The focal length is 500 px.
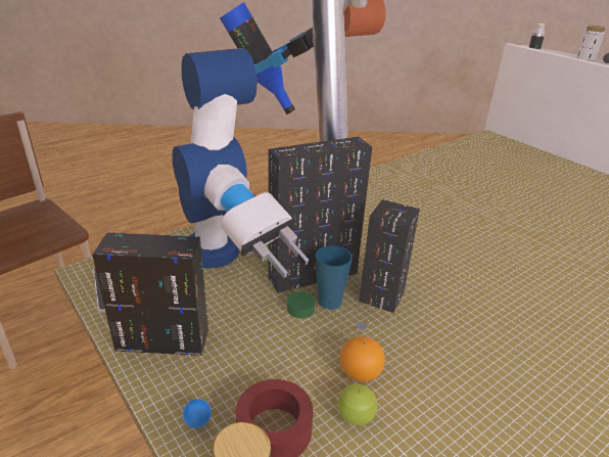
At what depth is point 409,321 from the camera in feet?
3.220

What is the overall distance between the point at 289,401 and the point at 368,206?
2.315 feet

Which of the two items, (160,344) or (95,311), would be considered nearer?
(160,344)

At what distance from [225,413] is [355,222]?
1.476 feet

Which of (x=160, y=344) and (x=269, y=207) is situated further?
(x=160, y=344)

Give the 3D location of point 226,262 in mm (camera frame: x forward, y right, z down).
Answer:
(1104, -173, 75)

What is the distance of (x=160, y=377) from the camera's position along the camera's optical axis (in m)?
0.838

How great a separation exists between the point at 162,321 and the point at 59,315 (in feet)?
5.401

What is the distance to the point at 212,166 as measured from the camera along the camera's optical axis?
2.686 feet

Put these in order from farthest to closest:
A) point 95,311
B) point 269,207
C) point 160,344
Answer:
point 95,311, point 160,344, point 269,207

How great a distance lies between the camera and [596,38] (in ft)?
7.017

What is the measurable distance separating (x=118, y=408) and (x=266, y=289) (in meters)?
1.121

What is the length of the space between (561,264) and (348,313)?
0.542 meters

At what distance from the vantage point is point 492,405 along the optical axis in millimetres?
819

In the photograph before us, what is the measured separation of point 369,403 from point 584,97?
4.344 ft

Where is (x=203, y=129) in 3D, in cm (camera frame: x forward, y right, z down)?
(82.7, -16.6, -16.4)

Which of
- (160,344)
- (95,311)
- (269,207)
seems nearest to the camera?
(269,207)

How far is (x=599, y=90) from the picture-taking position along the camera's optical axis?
1546 millimetres

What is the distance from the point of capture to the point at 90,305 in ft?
3.228

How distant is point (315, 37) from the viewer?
3.359 feet

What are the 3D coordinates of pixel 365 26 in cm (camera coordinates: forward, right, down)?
(109.3, 13.2, -43.8)

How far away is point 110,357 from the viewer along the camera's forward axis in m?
0.872

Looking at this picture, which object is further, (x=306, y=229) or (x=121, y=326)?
(x=306, y=229)
